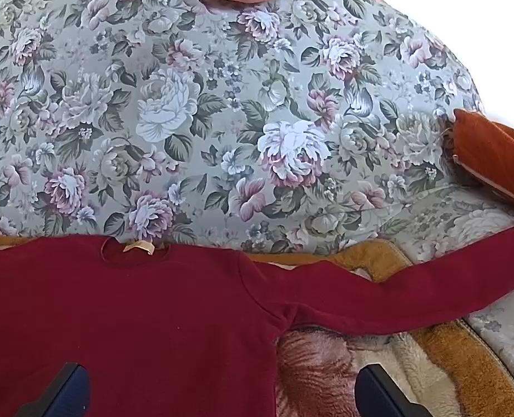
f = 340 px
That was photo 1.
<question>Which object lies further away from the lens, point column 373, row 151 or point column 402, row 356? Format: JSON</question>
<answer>{"value": "point column 373, row 151"}</answer>
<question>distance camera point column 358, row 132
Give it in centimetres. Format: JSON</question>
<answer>{"value_cm": 58.0}</answer>
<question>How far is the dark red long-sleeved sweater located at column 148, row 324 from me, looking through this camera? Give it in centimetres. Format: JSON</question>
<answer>{"value_cm": 29.7}</answer>
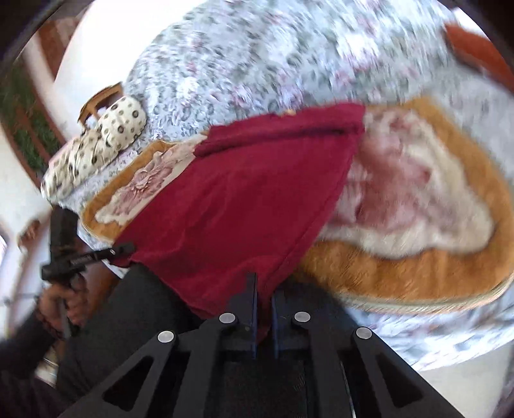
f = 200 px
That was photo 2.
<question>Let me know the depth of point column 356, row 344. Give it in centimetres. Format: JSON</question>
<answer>{"value_cm": 6.0}</answer>
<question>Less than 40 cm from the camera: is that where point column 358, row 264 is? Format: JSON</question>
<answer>{"value": true}</answer>
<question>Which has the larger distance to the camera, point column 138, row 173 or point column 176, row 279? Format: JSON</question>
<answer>{"value": "point column 138, row 173"}</answer>
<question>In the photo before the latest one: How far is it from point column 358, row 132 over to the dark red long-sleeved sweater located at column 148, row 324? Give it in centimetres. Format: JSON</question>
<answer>{"value_cm": 46.8}</answer>
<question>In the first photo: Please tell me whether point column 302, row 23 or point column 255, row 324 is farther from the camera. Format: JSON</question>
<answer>{"value": "point column 302, row 23"}</answer>
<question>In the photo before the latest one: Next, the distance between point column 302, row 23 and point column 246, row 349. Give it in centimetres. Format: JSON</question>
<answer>{"value_cm": 56.6}</answer>
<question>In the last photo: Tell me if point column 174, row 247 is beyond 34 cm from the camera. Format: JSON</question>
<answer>{"value": false}</answer>
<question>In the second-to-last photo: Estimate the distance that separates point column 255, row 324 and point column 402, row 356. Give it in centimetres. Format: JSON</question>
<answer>{"value_cm": 15.4}</answer>
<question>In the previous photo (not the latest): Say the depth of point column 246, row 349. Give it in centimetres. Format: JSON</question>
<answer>{"value_cm": 27.3}</answer>
